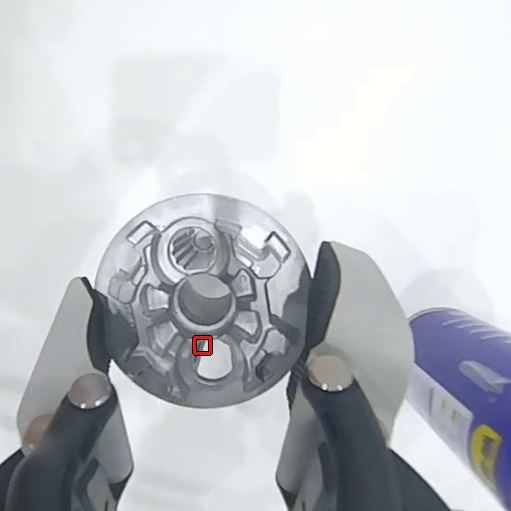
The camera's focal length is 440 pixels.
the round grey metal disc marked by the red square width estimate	5.3 cm.
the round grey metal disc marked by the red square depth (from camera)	11.3 cm.
